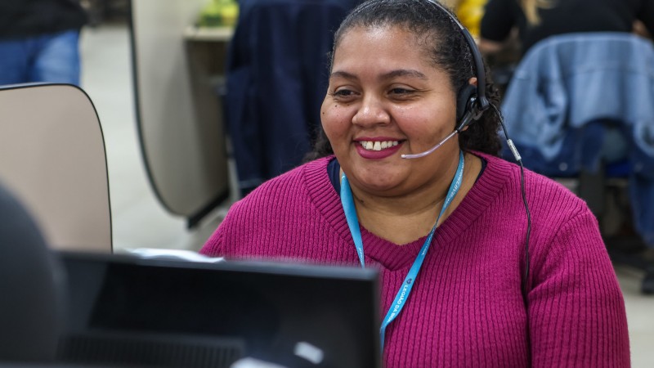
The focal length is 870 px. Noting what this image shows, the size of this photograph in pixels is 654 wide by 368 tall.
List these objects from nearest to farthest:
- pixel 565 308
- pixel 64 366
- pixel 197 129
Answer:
pixel 64 366
pixel 565 308
pixel 197 129

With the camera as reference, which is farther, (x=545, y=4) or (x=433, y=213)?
(x=545, y=4)

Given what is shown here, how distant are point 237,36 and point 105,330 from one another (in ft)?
7.46

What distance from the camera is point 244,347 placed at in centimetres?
60

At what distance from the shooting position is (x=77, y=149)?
1.15 m

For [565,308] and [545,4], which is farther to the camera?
[545,4]

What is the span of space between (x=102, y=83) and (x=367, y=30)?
475 cm

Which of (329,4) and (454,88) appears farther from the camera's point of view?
(329,4)

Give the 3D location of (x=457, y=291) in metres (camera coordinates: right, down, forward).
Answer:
(0.17, 0.14, 1.12)

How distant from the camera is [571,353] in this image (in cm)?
107

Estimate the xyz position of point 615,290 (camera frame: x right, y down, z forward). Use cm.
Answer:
(36, 13, 110)

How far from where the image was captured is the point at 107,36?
716cm

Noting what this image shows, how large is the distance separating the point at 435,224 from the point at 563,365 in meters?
0.26

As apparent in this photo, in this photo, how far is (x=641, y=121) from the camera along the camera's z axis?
2.54 m

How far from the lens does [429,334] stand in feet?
3.62

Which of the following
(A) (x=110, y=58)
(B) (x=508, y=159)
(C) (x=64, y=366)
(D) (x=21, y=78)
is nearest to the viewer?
(C) (x=64, y=366)

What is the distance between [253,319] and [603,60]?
218cm

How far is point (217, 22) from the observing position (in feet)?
10.6

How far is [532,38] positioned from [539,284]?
184 centimetres

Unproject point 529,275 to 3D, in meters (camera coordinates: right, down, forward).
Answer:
(0.26, 0.12, 1.12)

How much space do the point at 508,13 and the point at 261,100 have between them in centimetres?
89

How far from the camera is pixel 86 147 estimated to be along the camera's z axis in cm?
116

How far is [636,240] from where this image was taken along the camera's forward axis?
3.08 meters
